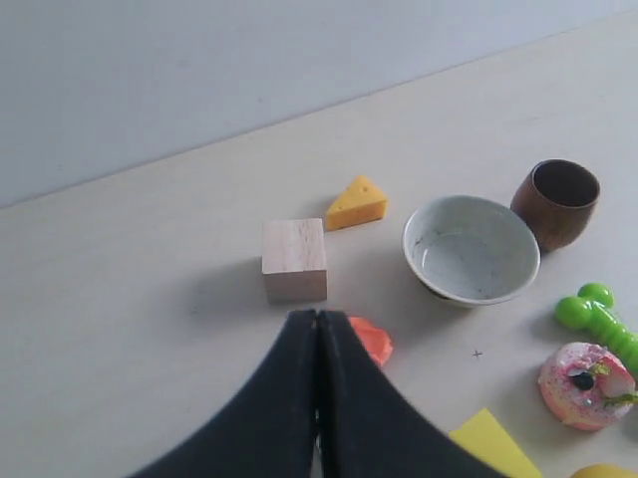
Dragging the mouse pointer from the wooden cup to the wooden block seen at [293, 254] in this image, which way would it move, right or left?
Left
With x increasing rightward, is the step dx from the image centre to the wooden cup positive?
Yes
